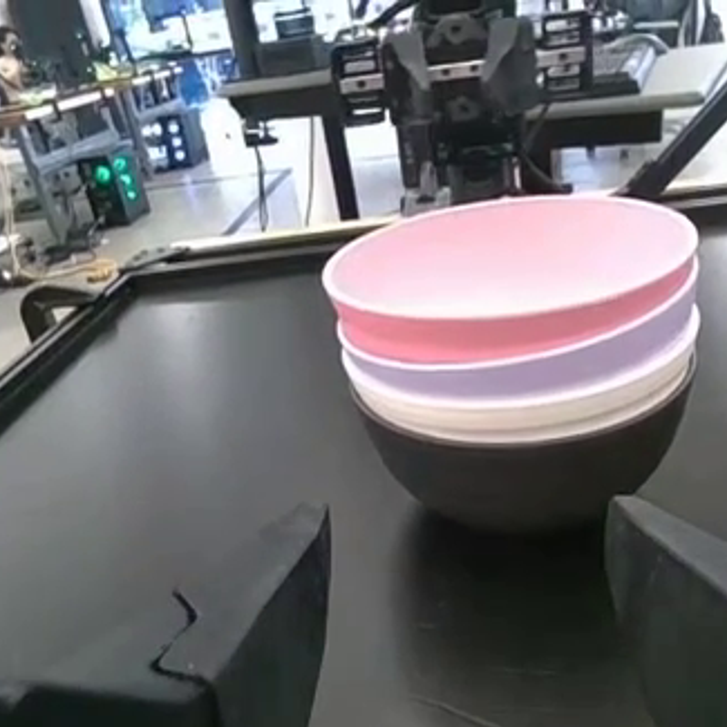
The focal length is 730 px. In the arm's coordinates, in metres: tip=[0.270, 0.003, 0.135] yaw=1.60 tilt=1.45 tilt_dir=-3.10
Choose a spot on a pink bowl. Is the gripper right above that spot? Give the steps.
Pink bowl: pixel (508, 269)
Where the gripper would land: below the image
Offset right in the image ≈ 0.036 m
Offset up in the image ≈ 0.267 m
Image right, in the arm's axes = (cos(yaw), sin(yaw)) = (cos(1.60), sin(1.60)) = (-0.029, 1.000)
Image up, in the arm's axes = (-sin(yaw), cos(yaw)) = (-1.000, -0.029)
Move = offset right · image right + offset up · image up = 0.036 · (-0.029, 1.000) + 0.267 · (-1.000, -0.029) = (-0.268, 0.028) m
Goal = tip + move = (0.270, 0.003) + (-0.268, 0.028) = (0.002, 0.031) m
Length of the move = √((-0.268)² + 0.028²) = 0.269 m
Lined up (within 0.02 m)? 0.269 ≥ 0.02, so no
